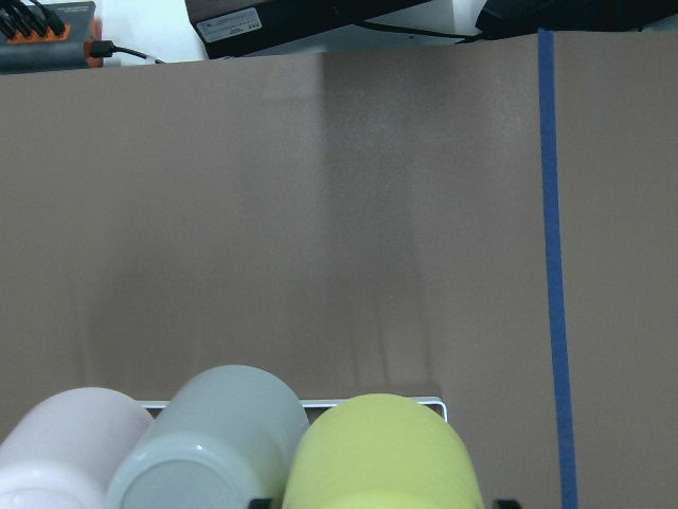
The camera sees the surface at column 377, row 287 at a depth of 0.327 m.
The surface at column 377, row 287 lies at a distance from the surface at column 303, row 168 of about 0.097 m.
The 3D distance between the surface at column 558, row 444 and the surface at column 497, row 62 comes to 0.255 m.
The surface at column 250, row 191 is at a depth of 0.339 m.
Seen from the camera, the surface at column 475, row 168 lies at a depth of 0.329 m.
Taking depth into account, the surface at column 414, row 130 and the surface at column 250, row 191 are 0.120 m apart.
Seen from the camera, the surface at column 497, row 62 lies at a depth of 0.334 m.
Looking through the camera, the surface at column 414, row 130 is about 0.334 m away.
